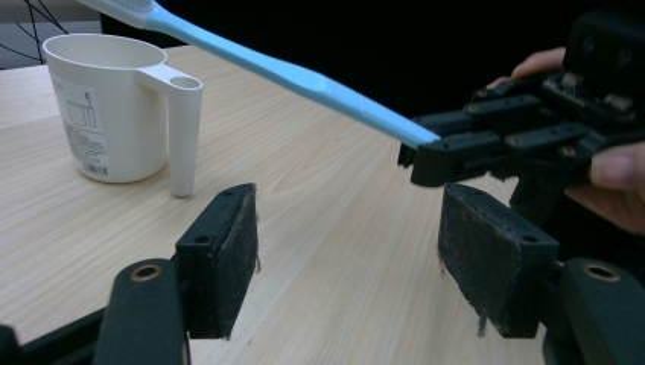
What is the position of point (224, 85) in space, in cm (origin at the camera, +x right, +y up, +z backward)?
(-14.1, 13.9, -47.4)

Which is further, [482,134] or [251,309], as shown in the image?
[251,309]

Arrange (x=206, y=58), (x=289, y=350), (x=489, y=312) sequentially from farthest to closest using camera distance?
(x=206, y=58), (x=289, y=350), (x=489, y=312)

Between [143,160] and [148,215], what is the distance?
0.151 feet

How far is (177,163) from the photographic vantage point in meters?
0.25

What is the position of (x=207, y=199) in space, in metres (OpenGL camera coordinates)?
(-0.097, -0.015, -0.278)

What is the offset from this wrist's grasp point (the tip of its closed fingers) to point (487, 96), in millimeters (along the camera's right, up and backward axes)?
(85, 57, -75)

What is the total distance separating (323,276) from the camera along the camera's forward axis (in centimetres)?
24.4

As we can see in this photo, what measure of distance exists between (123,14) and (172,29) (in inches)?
0.48

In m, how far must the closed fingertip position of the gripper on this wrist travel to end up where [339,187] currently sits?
0.23

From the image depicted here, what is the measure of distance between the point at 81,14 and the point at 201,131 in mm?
1510

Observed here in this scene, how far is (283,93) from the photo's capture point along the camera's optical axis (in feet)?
1.66

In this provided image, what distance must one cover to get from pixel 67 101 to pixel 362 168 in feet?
0.91

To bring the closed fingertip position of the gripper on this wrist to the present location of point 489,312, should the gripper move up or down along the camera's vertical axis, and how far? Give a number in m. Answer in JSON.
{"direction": "down", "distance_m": 0.022}

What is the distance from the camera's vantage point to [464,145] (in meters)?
0.15

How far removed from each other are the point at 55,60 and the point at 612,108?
12.60 inches

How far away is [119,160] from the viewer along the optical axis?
25.0 centimetres

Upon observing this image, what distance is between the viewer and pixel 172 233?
0.24 meters

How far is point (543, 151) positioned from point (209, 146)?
0.29m

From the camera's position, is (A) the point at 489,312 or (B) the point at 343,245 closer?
(A) the point at 489,312

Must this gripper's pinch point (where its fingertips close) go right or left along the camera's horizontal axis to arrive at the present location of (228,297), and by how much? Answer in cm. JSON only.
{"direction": "left", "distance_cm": 3.1}

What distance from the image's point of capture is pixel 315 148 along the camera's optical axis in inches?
15.51

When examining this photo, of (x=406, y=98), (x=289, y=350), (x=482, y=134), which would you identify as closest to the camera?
(x=482, y=134)

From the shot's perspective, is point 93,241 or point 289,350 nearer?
point 289,350

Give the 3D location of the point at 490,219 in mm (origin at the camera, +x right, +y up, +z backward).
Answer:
(38, -8, -75)

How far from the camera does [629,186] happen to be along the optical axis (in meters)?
0.14

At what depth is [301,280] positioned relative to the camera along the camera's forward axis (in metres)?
0.24
